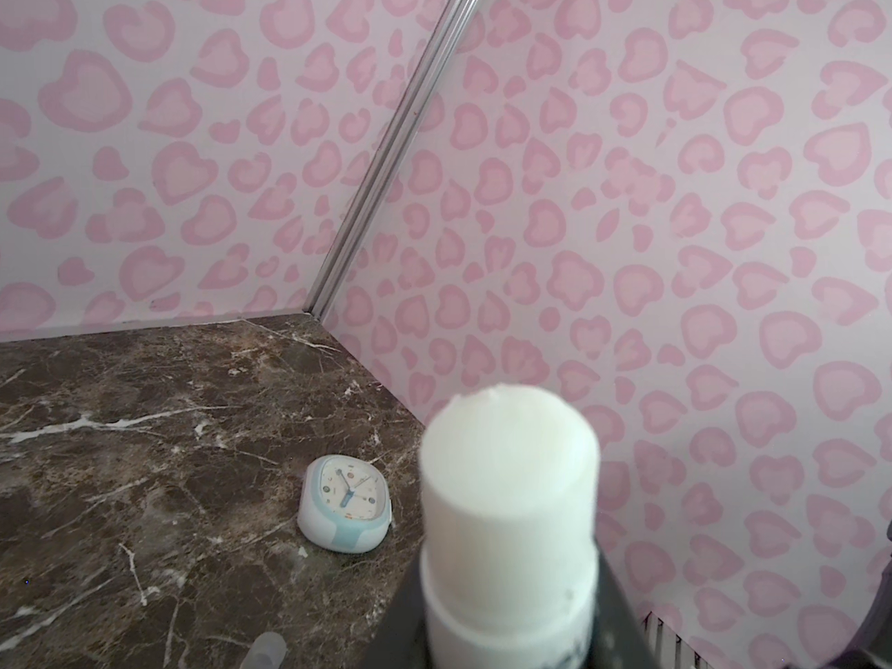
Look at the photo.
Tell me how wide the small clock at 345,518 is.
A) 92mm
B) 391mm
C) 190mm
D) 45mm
A
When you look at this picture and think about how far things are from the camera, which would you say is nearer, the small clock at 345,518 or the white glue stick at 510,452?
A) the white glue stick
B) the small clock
A
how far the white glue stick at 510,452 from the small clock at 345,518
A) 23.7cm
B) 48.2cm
B
